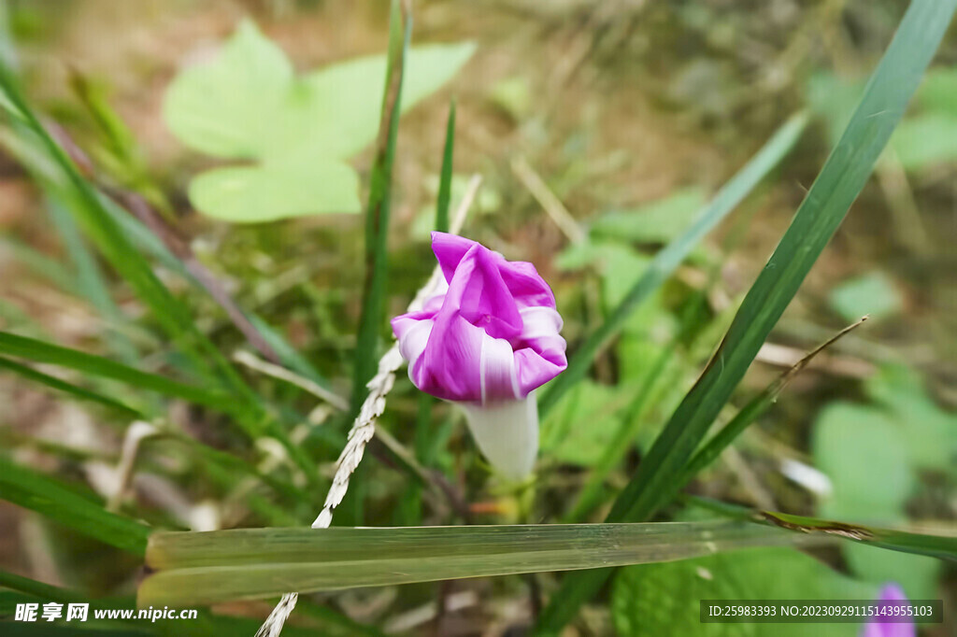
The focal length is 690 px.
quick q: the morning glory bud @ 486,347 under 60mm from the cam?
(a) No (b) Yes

(a)

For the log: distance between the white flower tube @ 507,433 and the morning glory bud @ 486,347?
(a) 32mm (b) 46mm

(a)

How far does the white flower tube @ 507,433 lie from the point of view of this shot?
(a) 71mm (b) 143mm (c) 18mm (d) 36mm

(b)

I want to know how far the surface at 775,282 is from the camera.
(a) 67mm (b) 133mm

(b)

